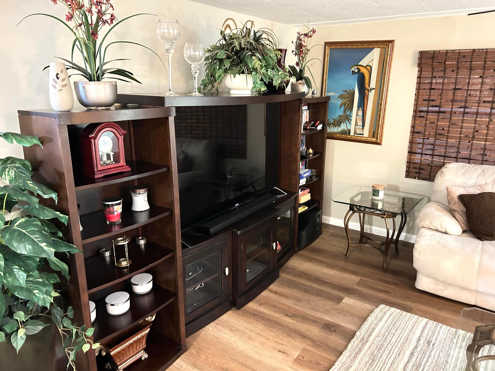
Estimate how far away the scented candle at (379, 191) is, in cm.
347.3
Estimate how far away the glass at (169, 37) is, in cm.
206.2
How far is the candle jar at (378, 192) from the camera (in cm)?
347.3
